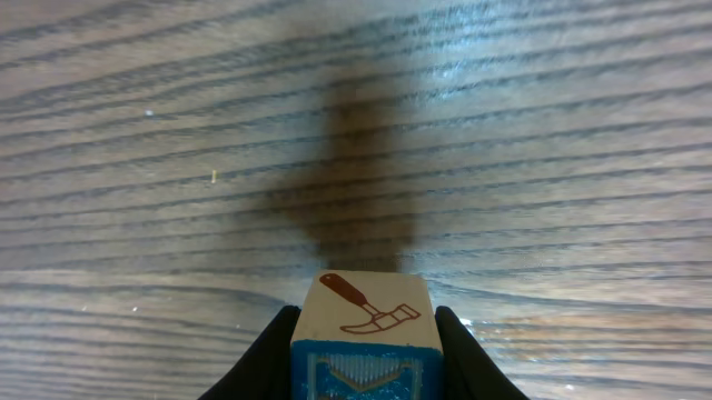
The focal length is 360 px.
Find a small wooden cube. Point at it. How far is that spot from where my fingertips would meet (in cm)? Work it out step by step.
Where the fingertips would meet: pixel (353, 328), depth ≈ 9.5 cm
Small wooden cube: pixel (367, 349), depth ≈ 7.3 cm
Ahead = object depth - fingertip depth = 7.3 - 9.5 = -2.2 cm
Right of the fingertips ≈ 0.3 cm
Down from the fingertips ≈ -0.4 cm
Straight-line distance = √(ahead² + right² + down²) = √((-2.2)² + 0.3² + (-0.4)²) = 2.3 cm
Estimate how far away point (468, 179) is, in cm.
11.2
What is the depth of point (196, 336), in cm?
13.2
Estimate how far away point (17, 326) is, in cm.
13.5
